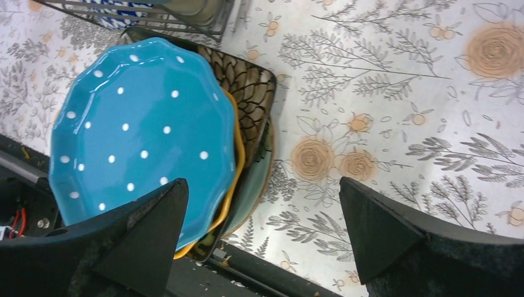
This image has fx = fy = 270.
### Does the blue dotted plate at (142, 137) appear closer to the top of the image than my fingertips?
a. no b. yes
b

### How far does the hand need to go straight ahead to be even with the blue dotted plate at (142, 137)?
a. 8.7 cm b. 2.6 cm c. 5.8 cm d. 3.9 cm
a

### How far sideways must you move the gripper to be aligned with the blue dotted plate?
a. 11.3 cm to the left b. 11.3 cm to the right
a

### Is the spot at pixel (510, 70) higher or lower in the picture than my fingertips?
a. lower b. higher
b

